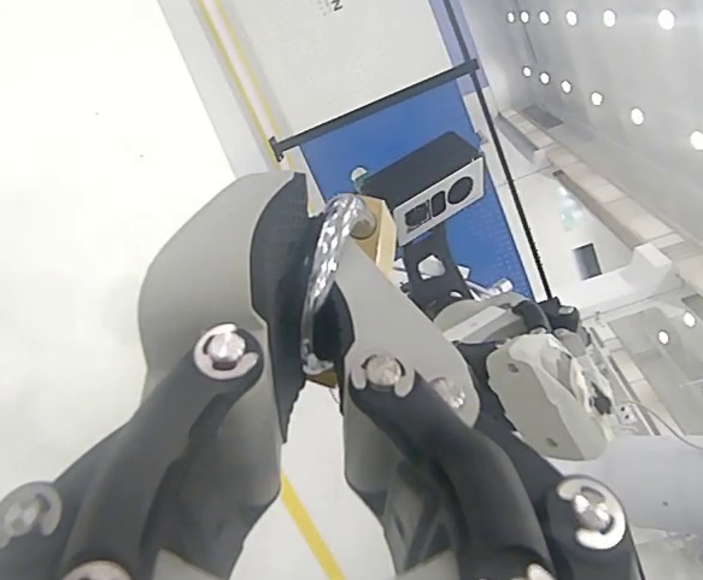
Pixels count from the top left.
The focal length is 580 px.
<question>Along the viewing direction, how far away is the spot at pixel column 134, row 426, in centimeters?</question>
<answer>8.1cm</answer>
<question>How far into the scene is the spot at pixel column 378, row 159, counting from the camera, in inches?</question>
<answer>123.1in</answer>
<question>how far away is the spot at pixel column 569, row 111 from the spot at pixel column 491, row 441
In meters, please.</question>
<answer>7.295m</answer>
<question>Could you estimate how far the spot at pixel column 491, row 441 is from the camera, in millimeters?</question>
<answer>85mm</answer>
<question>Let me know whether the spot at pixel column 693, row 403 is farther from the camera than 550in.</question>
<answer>No</answer>
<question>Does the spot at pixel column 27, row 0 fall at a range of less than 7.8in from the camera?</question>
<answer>No</answer>
